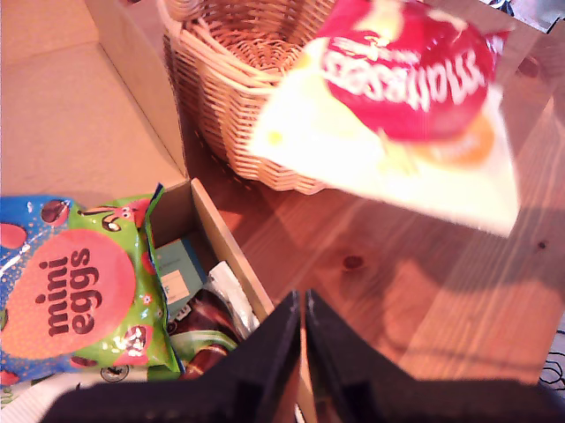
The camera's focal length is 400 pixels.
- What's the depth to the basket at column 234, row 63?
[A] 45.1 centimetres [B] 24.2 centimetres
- [B]
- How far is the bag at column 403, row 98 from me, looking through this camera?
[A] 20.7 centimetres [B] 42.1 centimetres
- [A]
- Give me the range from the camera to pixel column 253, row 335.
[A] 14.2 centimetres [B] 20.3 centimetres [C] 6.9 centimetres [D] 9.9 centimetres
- [D]
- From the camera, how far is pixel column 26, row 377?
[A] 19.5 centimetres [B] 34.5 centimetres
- [A]
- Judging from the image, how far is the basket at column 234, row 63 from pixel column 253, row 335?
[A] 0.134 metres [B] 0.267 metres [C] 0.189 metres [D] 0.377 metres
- [C]
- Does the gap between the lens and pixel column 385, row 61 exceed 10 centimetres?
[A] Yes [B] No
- [A]
